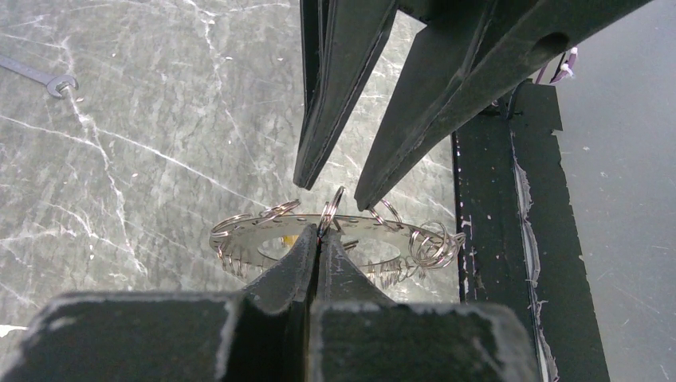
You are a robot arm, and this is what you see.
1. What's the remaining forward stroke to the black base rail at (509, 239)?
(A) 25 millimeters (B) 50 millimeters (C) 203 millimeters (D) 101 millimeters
D
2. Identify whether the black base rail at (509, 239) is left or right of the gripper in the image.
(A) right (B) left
A
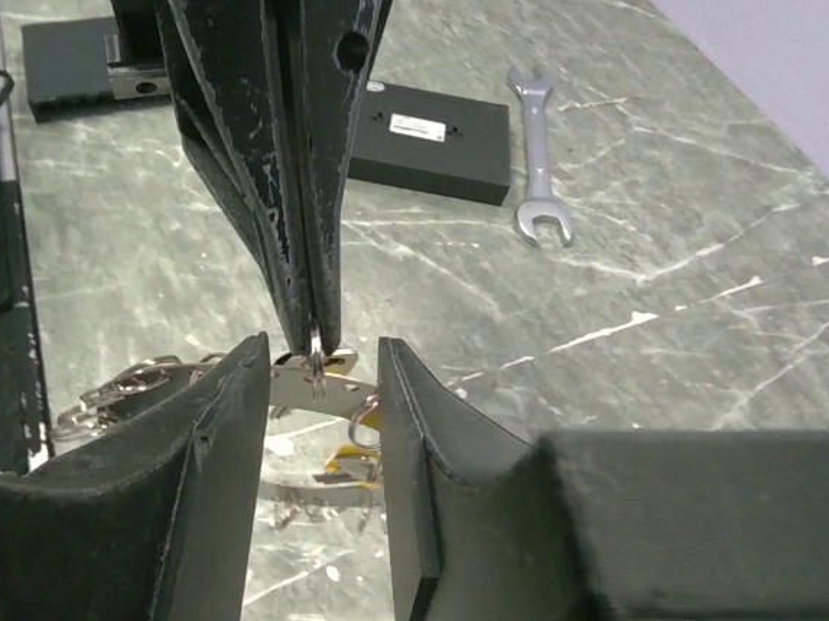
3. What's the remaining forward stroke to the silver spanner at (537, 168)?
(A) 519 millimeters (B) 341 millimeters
B
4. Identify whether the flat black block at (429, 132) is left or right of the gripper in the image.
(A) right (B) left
A
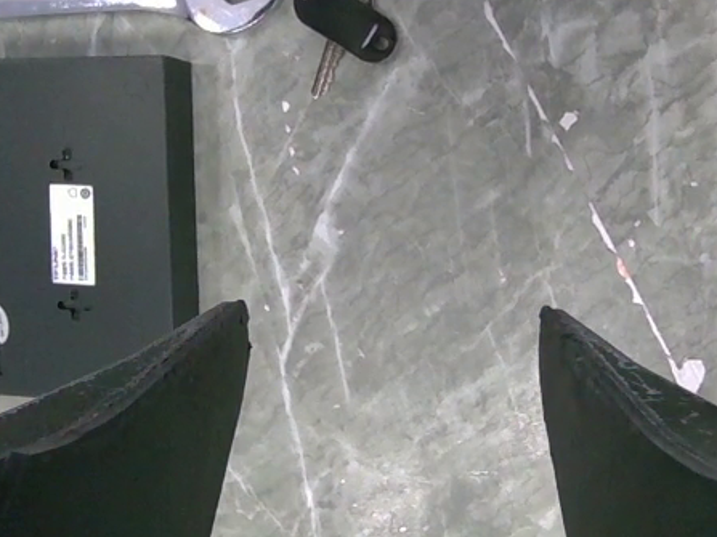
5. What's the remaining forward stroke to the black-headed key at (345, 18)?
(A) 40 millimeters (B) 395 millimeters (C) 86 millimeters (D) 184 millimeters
D
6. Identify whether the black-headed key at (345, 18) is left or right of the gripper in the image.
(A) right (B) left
B
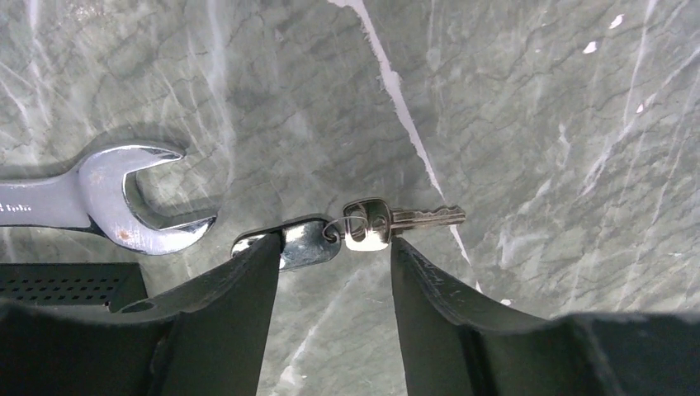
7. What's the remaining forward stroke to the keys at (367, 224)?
7 millimeters
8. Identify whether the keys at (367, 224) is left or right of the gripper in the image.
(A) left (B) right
B
